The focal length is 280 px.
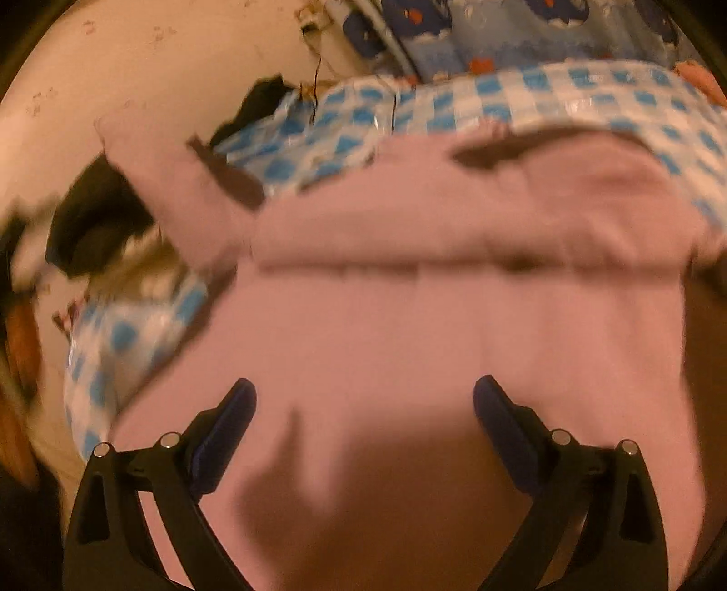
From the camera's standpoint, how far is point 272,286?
10.94 inches

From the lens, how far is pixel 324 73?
80.1cm

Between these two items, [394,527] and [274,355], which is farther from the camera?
[274,355]

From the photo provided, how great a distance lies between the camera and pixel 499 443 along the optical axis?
0.274 ft

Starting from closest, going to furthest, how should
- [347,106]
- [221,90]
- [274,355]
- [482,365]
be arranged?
[482,365] → [274,355] → [347,106] → [221,90]

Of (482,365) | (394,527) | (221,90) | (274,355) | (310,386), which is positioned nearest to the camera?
(394,527)

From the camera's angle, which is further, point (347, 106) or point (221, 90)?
point (221, 90)

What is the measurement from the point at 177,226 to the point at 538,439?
1.374 ft

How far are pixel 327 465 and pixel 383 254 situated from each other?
14.5 cm

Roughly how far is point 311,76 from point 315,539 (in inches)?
51.98

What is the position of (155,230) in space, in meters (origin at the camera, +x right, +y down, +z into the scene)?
(-0.348, -0.122, 0.356)

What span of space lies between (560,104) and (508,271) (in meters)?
0.471

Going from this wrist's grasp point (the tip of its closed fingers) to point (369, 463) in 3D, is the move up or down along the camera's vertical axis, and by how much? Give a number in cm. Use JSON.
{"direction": "down", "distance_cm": 4.3}

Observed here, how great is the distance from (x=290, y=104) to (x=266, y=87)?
113 millimetres

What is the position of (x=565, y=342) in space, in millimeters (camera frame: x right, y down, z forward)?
(96, 18, 109)

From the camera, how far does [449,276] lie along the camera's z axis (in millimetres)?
183

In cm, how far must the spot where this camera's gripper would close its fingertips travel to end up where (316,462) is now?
5.9

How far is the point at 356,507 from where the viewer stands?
0.365 ft

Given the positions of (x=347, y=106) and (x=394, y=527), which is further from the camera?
(x=347, y=106)

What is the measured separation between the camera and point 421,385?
0.458 ft

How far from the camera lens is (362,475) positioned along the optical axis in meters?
0.122

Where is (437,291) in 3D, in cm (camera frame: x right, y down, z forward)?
(4.7, -0.9, 18.0)

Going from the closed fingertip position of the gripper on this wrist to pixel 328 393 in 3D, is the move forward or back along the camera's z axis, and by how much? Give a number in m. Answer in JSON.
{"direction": "forward", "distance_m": 0.037}

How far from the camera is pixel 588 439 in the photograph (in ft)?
0.239

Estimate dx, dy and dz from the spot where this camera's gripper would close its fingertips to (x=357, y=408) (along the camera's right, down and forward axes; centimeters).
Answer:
(-0.5, 2.1, 2.1)

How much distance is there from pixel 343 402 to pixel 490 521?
10.5cm

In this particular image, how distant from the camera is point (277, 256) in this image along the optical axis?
0.275m
